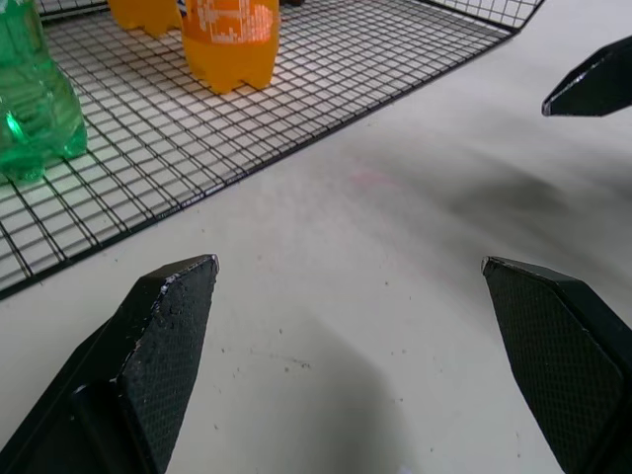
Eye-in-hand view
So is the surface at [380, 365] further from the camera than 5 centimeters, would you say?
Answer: Yes.
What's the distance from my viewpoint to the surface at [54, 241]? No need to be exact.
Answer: The surface at [54, 241] sits about 16 centimeters away.
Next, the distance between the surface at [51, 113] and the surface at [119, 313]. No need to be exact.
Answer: Straight line: 15 centimeters.
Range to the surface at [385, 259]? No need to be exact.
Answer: 16 centimeters, roughly.
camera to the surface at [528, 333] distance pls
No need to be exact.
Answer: 8 centimeters, roughly.
